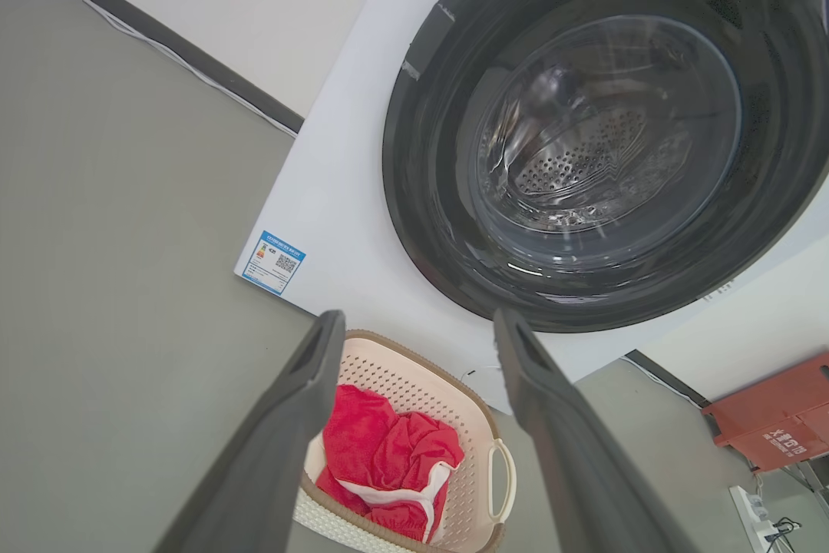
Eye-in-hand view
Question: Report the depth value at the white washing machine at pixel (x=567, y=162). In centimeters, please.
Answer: The depth is 47.4 centimeters.

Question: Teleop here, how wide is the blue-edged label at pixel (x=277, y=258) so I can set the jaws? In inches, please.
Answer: That'd be about 2.6 inches.

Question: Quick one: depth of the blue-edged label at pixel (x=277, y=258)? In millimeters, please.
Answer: It's 574 millimeters away.

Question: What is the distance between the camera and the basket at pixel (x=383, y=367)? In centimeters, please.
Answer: 56.9 centimeters.

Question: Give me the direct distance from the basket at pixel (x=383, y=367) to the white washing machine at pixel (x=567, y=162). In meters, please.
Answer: Approximately 0.389 meters.

